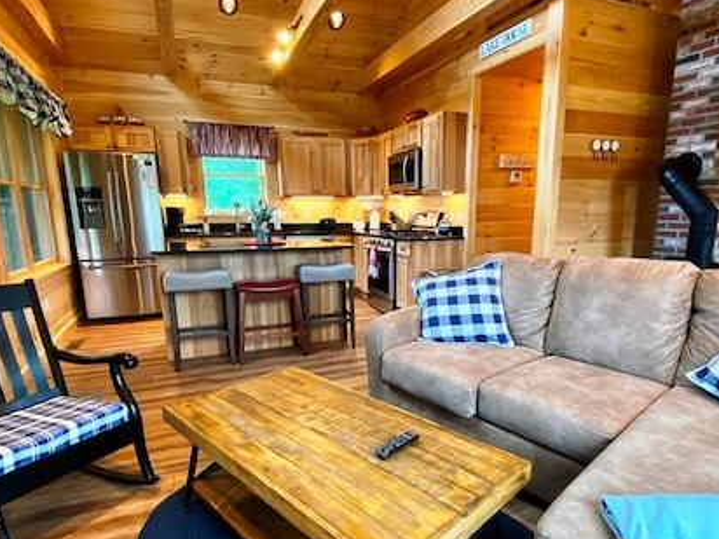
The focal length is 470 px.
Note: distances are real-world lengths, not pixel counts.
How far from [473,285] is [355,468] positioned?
4.82ft

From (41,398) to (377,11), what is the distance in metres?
5.70

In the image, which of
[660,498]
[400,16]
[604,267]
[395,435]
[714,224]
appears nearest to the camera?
[660,498]

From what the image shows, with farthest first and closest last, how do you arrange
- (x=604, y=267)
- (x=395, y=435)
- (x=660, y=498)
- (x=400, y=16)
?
(x=400, y=16)
(x=604, y=267)
(x=395, y=435)
(x=660, y=498)

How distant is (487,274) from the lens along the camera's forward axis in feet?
8.61

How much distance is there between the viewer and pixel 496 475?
1316 mm

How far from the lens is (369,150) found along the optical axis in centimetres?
686

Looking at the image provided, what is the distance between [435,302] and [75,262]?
4.50 metres

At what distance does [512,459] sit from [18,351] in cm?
332

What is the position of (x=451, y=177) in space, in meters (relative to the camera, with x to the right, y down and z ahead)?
(1.01, -0.97, 5.13)

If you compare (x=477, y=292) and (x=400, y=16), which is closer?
(x=477, y=292)

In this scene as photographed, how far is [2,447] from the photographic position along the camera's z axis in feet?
5.64

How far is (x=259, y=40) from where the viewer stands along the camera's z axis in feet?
20.2

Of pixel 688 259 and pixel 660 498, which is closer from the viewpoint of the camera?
pixel 660 498

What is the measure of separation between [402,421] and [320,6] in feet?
12.7

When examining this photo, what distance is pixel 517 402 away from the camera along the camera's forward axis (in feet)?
6.04

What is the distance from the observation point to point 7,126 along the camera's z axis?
4142 millimetres

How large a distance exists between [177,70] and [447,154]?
359 cm

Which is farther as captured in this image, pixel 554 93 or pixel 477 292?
pixel 554 93

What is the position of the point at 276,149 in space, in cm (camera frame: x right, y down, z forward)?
(-112, -164, 678)

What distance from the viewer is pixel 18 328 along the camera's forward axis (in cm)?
227

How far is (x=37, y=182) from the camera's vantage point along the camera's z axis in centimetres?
483

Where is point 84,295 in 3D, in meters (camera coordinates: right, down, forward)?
(-2.97, 0.31, 5.29)
